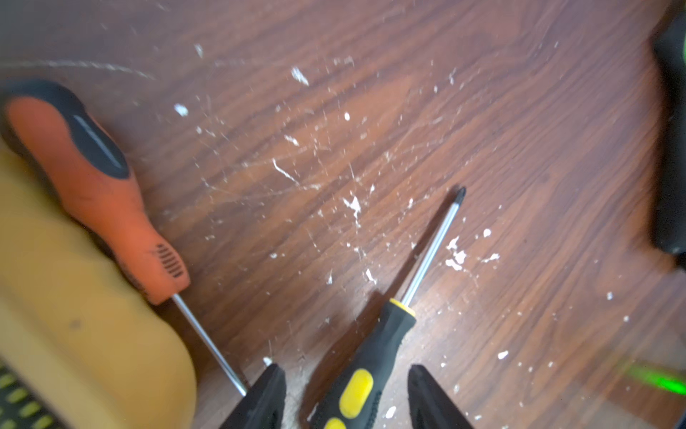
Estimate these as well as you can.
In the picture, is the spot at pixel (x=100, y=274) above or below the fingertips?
Above
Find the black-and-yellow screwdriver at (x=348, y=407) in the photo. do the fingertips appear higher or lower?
Higher
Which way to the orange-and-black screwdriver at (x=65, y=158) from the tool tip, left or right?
Left
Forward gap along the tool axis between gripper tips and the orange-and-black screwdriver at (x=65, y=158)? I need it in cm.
~1.9 centimetres
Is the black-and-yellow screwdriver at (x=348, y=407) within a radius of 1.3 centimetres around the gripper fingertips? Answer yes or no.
No
